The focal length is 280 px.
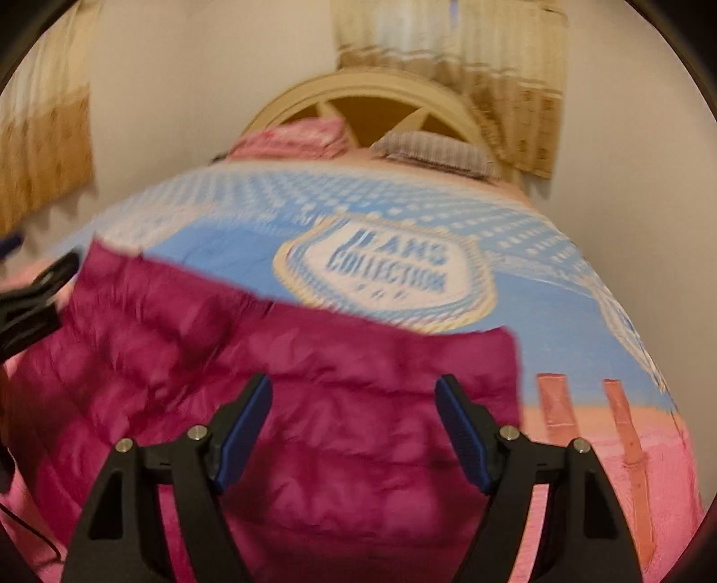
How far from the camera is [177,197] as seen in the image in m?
0.671

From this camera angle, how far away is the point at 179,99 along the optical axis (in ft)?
4.378

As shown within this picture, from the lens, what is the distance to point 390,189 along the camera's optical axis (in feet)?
2.428

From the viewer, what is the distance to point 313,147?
112.4 centimetres

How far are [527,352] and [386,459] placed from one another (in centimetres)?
23.8

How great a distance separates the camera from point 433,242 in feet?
1.563

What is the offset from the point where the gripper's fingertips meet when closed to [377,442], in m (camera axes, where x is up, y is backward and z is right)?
(-0.038, -0.008, 0.014)

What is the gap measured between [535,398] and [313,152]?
49.51 inches

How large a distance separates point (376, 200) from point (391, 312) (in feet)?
1.364

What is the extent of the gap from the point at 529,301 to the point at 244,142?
4.641 feet

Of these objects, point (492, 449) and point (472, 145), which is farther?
point (472, 145)

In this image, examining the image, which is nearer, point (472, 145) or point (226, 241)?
point (226, 241)

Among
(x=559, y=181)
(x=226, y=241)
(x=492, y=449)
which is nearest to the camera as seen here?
(x=492, y=449)

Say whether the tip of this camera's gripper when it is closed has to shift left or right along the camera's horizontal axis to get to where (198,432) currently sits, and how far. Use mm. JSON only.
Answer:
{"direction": "left", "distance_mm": 46}

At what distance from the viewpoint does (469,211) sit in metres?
0.662

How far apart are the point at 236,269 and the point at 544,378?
0.416 metres

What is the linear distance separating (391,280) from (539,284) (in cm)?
27.7

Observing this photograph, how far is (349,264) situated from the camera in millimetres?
390

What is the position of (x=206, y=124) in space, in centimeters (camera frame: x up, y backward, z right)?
(140.4, -156.6, -111.1)

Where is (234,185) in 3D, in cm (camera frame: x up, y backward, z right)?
(37.4, -73.6, -35.9)

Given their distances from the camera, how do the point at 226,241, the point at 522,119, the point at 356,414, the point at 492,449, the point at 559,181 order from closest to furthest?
the point at 492,449, the point at 356,414, the point at 226,241, the point at 522,119, the point at 559,181

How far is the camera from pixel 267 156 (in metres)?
1.123

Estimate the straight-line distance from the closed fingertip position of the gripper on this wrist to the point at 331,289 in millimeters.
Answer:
224

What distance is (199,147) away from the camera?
5.539 feet

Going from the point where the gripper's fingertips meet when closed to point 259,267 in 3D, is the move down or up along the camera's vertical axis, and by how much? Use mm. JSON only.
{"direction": "up", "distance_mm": 91}

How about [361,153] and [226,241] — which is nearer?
[226,241]

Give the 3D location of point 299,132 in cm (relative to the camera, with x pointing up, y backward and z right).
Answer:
(85.9, -114.6, -25.2)
